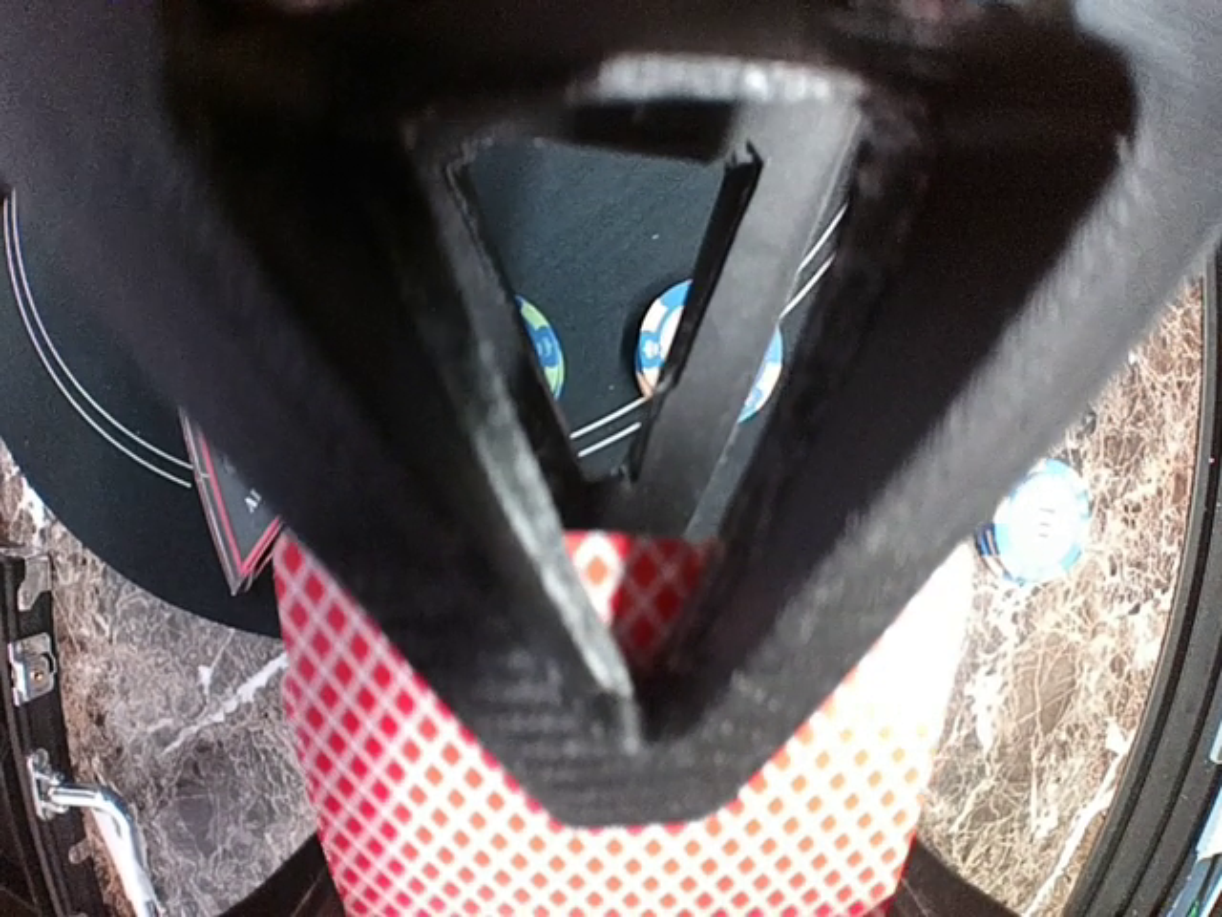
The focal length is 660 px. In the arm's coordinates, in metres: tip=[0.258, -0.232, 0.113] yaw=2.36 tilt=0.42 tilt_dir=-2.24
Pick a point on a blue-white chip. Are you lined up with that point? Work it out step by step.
Blue-white chip: pixel (1037, 533)
Spot straight below the gripper: (622, 641)
Gap right in the image: about 0.133 m
Gap up in the image: about 0.029 m
Image right, in the arm's axes = (cos(yaw), sin(yaw)) = (cos(2.36), sin(2.36)) = (-0.710, 0.704)
Image up, in the arm's axes = (-sin(yaw), cos(yaw)) = (-0.704, -0.710)
Move = gap right * image right + gap up * image up = 0.133 * (-0.710, 0.704) + 0.029 * (-0.704, -0.710) = (-0.115, 0.073) m
New position = tip + move = (0.258, -0.232) + (-0.115, 0.073) = (0.143, -0.159) m
Length of the move = sqrt((-0.115)^2 + 0.073^2) = 0.136 m
Lined up (within 0.02 m)? 0.136 >= 0.02, so no
